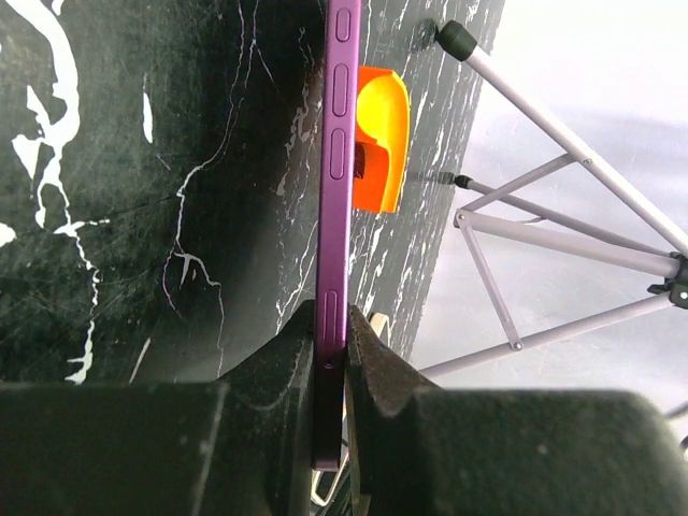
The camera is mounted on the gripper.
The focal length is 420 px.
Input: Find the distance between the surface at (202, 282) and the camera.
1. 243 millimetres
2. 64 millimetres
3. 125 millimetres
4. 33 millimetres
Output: 3
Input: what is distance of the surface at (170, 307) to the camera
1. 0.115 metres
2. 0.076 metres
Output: 1
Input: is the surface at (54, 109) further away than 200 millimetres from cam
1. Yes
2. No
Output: 2
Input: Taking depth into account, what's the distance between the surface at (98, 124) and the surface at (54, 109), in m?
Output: 0.009 metres.
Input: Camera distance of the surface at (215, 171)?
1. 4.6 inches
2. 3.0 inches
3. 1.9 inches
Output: 1
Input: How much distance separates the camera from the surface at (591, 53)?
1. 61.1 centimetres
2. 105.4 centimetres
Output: 1
